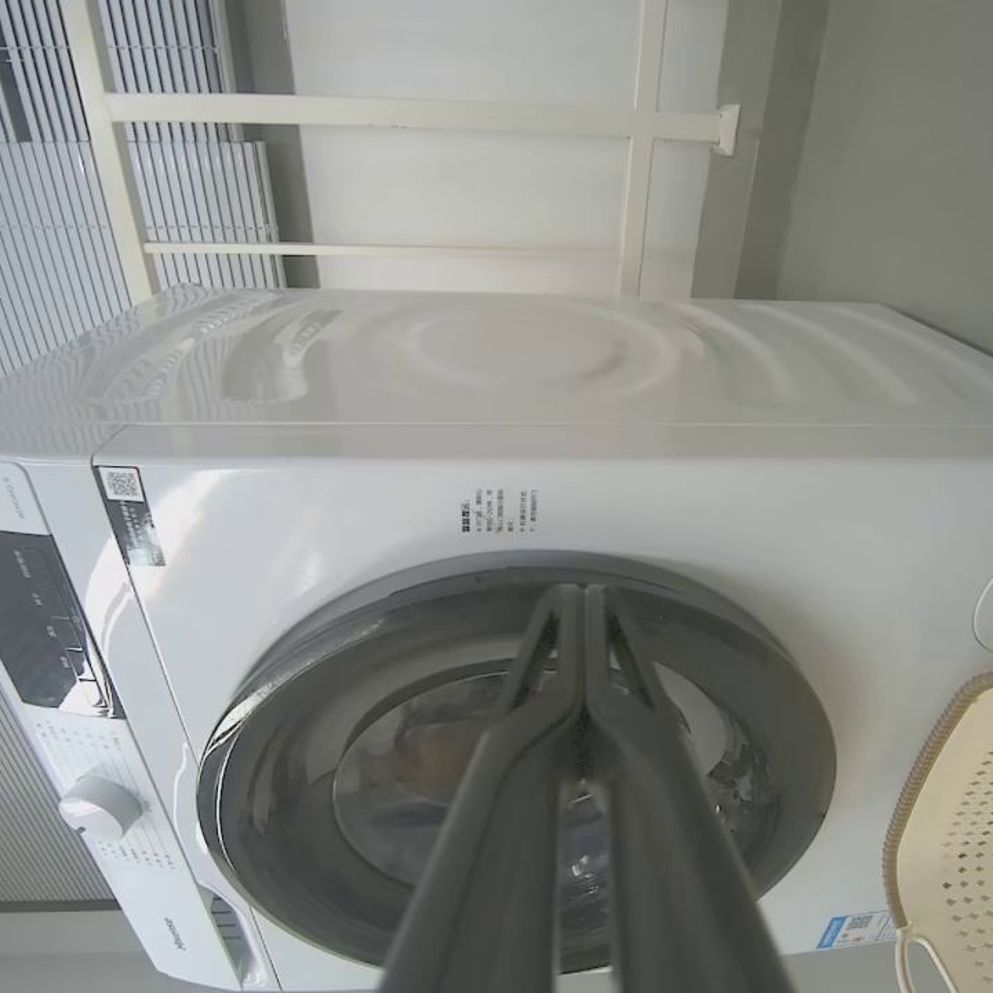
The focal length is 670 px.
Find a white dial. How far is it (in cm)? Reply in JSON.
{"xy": [97, 808], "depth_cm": 48.3}
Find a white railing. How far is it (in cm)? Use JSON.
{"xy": [115, 108], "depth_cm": 90.0}
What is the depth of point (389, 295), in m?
0.650
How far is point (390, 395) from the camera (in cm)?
43.8
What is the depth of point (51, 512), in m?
0.375
